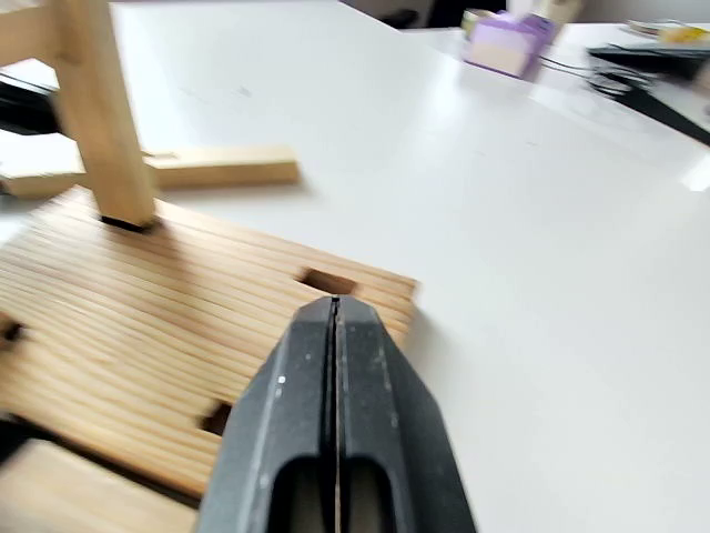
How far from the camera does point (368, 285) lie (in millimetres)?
184

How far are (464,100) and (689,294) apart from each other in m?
0.334

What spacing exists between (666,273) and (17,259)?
430 millimetres

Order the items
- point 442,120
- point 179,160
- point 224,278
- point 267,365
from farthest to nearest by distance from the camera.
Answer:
point 442,120
point 179,160
point 224,278
point 267,365

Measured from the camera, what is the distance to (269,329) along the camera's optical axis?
6.43 inches

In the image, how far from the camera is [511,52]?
0.507m

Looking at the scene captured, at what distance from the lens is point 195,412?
0.444 ft

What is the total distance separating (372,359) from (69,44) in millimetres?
169

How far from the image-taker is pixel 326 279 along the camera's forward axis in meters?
0.189

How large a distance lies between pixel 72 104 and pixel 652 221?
1.411ft

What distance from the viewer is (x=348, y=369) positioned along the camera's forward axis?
64 millimetres

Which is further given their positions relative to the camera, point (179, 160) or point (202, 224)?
point (179, 160)

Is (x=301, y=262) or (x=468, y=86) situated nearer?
(x=301, y=262)

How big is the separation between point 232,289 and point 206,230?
1.93 inches

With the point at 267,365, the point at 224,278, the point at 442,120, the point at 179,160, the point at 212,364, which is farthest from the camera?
the point at 442,120

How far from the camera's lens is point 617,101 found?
50.4cm

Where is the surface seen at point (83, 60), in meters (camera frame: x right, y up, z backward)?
(-0.106, 0.091, -0.134)

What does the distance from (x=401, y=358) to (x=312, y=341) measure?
0.019 metres

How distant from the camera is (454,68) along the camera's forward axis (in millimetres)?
527

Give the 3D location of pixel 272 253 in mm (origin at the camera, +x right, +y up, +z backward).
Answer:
(-43, 19, -194)

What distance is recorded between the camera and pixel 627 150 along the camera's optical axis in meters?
0.397

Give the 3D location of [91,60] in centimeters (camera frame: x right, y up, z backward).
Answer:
(-10.2, 9.1, -13.4)

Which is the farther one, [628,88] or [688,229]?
[628,88]
